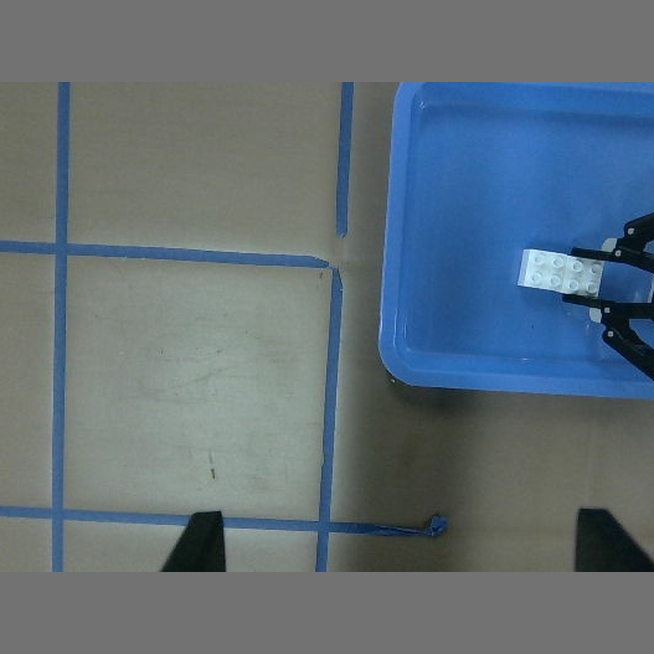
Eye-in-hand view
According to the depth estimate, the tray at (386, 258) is 18.3 inches from the camera.
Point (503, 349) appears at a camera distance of 19.8 inches.
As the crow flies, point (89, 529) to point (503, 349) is 15.9 inches.
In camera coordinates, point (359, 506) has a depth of 20.6 inches.
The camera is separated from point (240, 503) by 20.7 inches.
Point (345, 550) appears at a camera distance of 20.8 inches.
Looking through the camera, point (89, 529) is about 21.0 inches away.
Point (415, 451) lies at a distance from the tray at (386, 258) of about 7.0 inches.
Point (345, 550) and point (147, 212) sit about 13.7 inches from each other.
